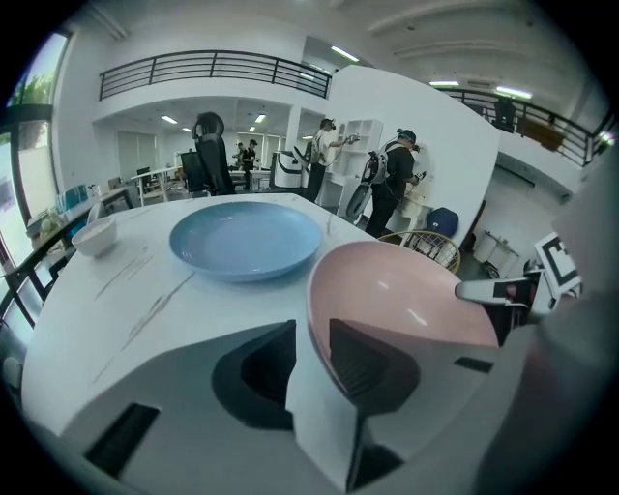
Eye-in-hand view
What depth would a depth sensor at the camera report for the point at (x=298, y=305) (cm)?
Approximately 16.1 centimeters.

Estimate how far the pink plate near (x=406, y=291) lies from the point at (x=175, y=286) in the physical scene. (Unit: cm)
Approximately 28.1 centimeters.

